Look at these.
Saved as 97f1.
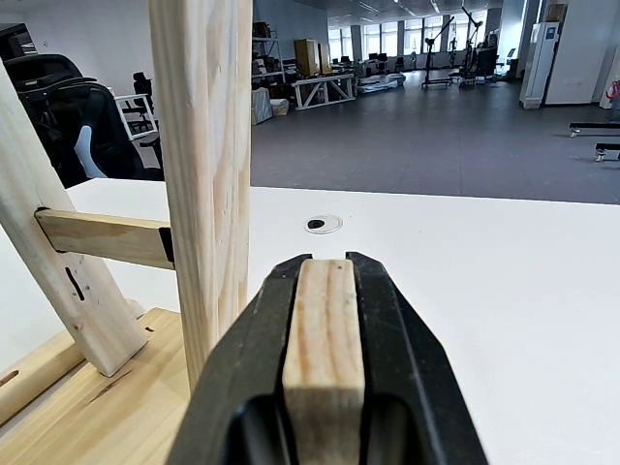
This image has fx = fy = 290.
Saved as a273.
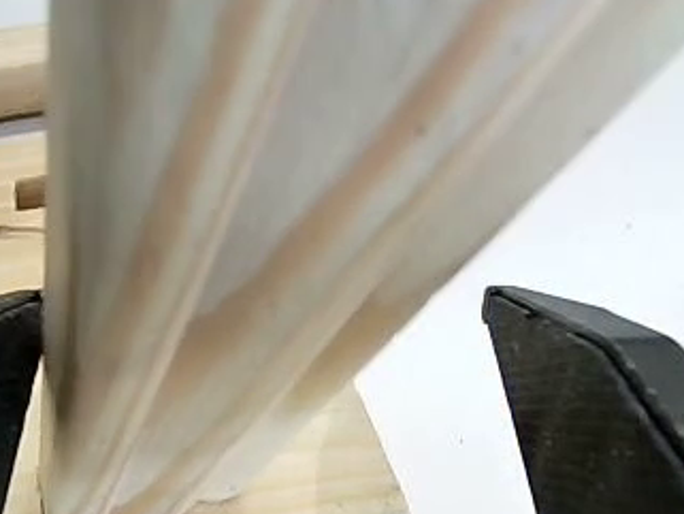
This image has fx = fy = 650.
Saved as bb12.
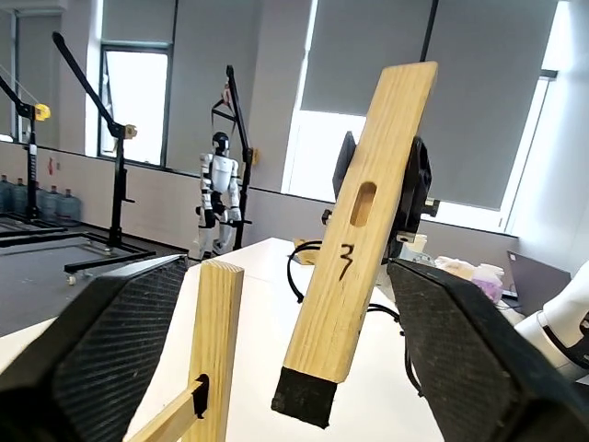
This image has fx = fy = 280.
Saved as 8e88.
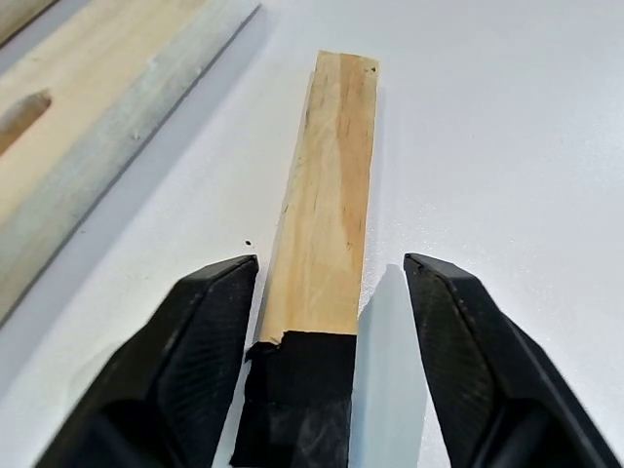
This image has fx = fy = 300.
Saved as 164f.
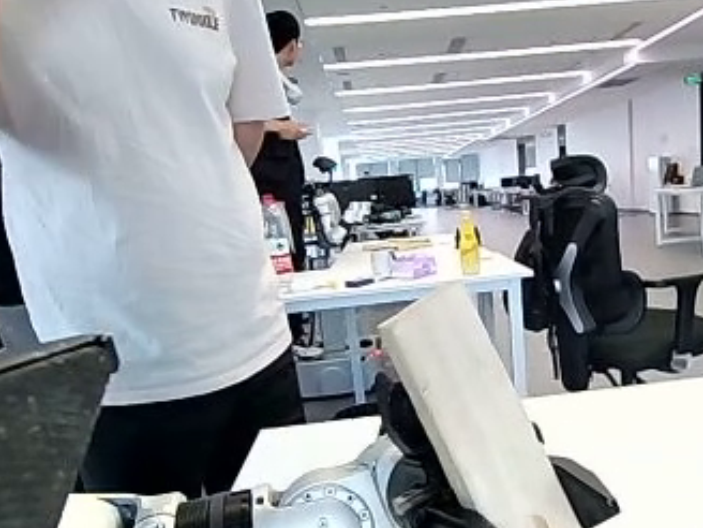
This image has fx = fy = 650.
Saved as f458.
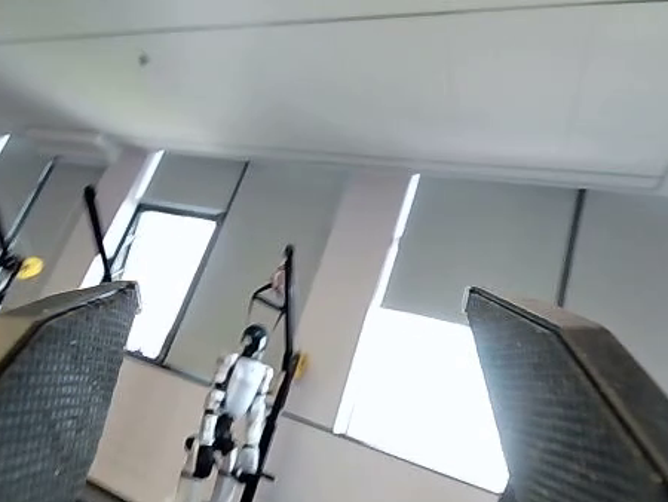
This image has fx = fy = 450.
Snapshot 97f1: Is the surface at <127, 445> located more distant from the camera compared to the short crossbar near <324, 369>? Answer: Yes.
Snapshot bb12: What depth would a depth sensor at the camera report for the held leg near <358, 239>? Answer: 16.8 cm.
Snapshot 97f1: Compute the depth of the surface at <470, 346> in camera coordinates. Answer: 24.9 cm.
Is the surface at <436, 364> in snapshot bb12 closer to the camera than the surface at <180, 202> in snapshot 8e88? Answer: Yes.
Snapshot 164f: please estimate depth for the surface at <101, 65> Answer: 80.2 cm.
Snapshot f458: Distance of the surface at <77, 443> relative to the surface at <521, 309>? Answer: 7.9 cm.
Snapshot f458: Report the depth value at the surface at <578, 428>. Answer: 6.2 cm.
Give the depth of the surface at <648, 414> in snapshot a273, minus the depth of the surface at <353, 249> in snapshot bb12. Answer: -10.2 cm.
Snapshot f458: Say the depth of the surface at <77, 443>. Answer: 7.5 cm.
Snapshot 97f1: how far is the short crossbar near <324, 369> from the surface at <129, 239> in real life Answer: 15.0 cm.
